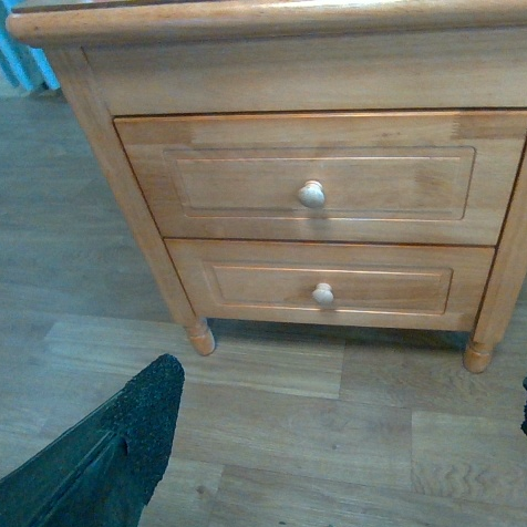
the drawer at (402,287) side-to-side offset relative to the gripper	right: 99 millimetres
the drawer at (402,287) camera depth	522 millimetres
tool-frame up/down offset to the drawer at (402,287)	down: 208 millimetres
